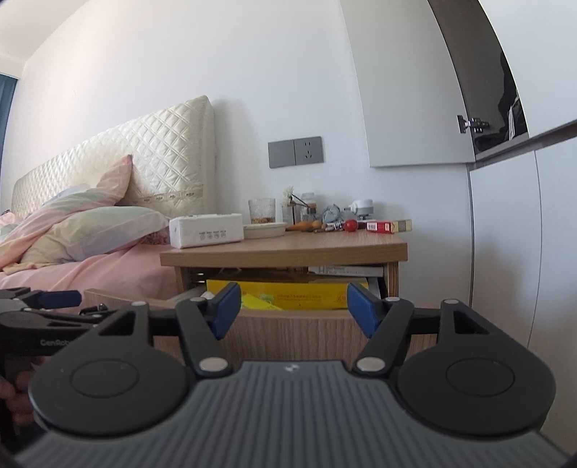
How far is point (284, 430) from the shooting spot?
39 millimetres

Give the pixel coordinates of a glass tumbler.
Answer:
[261, 211]

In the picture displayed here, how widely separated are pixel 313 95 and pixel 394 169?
0.353 meters

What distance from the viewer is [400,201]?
0.763 meters

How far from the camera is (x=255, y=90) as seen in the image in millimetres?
832

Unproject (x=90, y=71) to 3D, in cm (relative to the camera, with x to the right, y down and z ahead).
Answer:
(-116.2, -92.8, 102.2)

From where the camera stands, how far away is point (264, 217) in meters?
0.744

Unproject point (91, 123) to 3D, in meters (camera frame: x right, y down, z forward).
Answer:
(-1.029, -0.557, 1.027)

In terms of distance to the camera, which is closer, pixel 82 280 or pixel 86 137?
pixel 82 280

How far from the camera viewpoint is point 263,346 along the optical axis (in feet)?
0.666

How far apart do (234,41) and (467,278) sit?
3.932 feet

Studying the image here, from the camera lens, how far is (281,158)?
0.834m

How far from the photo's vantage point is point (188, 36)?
0.867 meters

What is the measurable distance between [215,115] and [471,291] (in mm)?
1075

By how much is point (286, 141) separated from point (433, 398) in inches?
33.45

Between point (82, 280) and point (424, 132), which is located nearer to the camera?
point (82, 280)

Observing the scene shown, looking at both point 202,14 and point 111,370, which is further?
point 202,14

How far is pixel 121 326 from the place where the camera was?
70 mm
